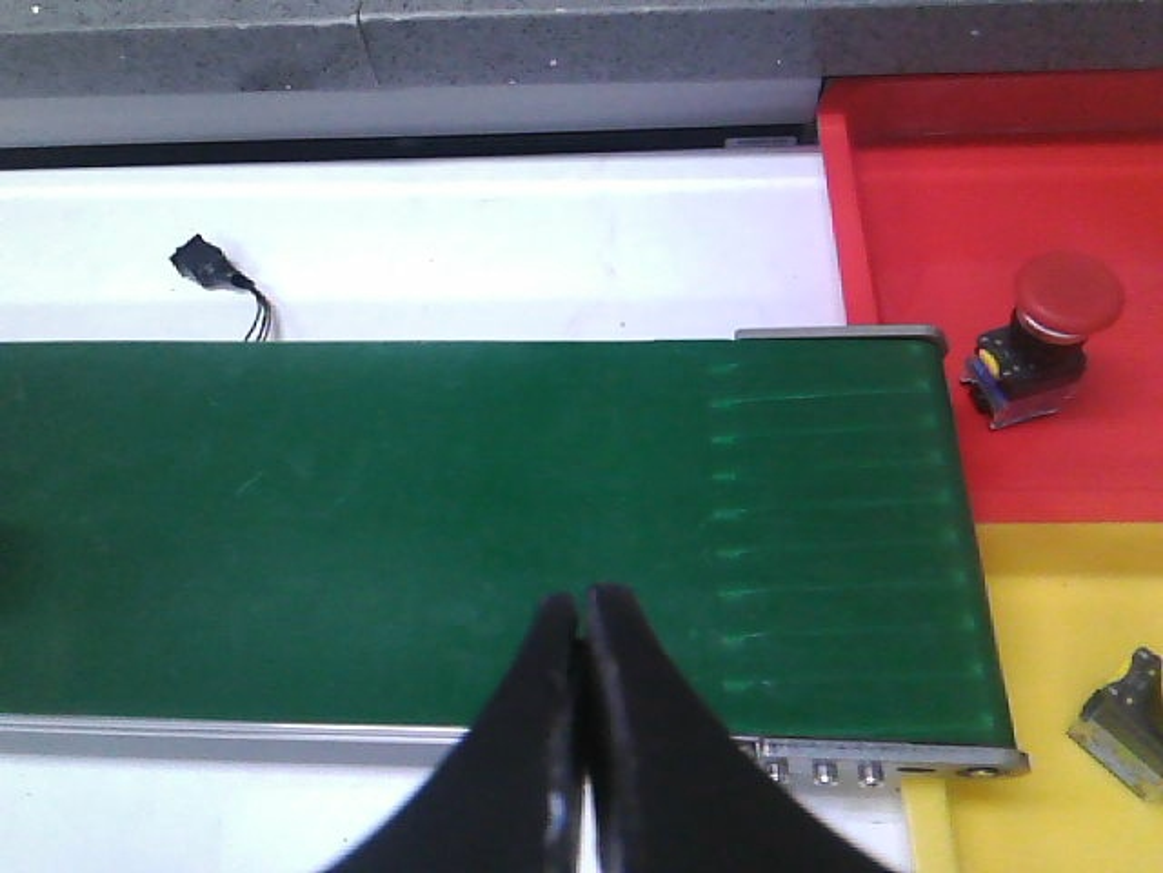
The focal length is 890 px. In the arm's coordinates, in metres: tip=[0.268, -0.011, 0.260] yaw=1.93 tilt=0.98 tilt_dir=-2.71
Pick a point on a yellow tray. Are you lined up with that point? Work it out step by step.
Yellow tray: pixel (1054, 692)
Spot straight below the gripper: (660, 867)
Gap right in the image ≈ 0.144 m
Gap up in the image ≈ 0.061 m
Image right, in the arm's axes = (cos(yaw), sin(yaw)) = (cos(1.93), sin(1.93)) = (-0.352, 0.936)
Image up, in the arm's axes = (-sin(yaw), cos(yaw)) = (-0.936, -0.352)
Move = gap right * image right + gap up * image up = 0.144 * (-0.352, 0.936) + 0.061 * (-0.936, -0.352) = (-0.108, 0.113) m
Goal = tip + move = (0.268, -0.011) + (-0.108, 0.113) = (0.160, 0.102) m
Distance to move = sqrt((-0.108)^2 + 0.113^2) = 0.156 m
Lined up (within 0.02 m)? 0.156 >= 0.02, so no
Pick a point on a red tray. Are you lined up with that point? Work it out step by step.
Red tray: pixel (909, 239)
Spot straight below the gripper: (660, 867)
Gap right in the image ≈ 0.140 m
Gap up in the image ≈ 0.279 m
Image right, in the arm's axes = (cos(yaw), sin(yaw)) = (cos(1.93), sin(1.93)) = (-0.352, 0.936)
Image up, in the arm's axes = (-sin(yaw), cos(yaw)) = (-0.936, -0.352)
Move = gap right * image right + gap up * image up = 0.140 * (-0.352, 0.936) + 0.279 * (-0.936, -0.352) = (-0.310, 0.033) m
Goal = tip + move = (0.268, -0.011) + (-0.310, 0.033) = (-0.042, 0.022) m
Distance to move = sqrt((-0.310)^2 + 0.033^2) = 0.312 m
Lined up (within 0.02 m)? 0.312 >= 0.02, so no
